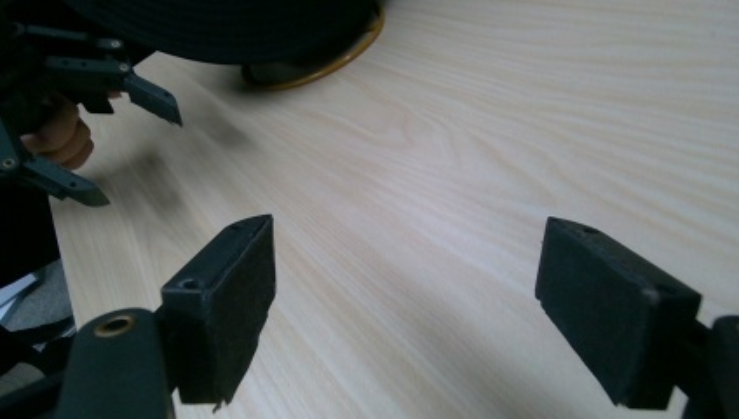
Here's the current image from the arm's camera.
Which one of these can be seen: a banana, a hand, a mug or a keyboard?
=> Hand
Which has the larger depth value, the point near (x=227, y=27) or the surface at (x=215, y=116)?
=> The surface at (x=215, y=116).
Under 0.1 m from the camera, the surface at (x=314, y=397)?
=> No.
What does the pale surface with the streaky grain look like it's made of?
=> Wood
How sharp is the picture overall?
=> Slightly soft and grainy
